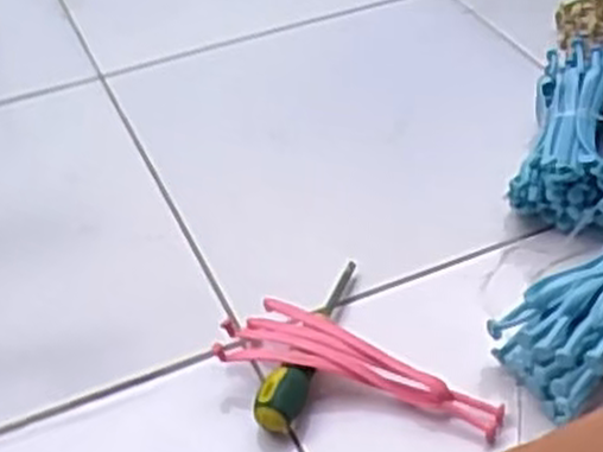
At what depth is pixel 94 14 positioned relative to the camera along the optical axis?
3.764 ft

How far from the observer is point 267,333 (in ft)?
2.110

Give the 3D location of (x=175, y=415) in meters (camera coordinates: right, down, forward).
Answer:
(-0.087, 0.131, 0.655)

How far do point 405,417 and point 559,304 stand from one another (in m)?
0.125

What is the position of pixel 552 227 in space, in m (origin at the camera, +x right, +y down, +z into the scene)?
(0.194, 0.001, 0.721)

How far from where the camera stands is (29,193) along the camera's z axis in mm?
1732

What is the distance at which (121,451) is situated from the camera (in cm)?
65.1

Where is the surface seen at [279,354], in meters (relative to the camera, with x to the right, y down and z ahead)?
(-0.014, 0.084, 0.623)

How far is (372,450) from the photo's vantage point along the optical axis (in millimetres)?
619

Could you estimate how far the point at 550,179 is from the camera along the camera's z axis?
2.287ft

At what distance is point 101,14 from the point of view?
116.1 cm

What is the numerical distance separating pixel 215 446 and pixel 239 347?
0.079m

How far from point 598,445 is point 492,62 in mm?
733

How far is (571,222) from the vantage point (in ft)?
2.324

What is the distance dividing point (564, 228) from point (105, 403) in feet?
1.181

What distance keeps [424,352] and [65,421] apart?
0.811 feet

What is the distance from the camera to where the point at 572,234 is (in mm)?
709
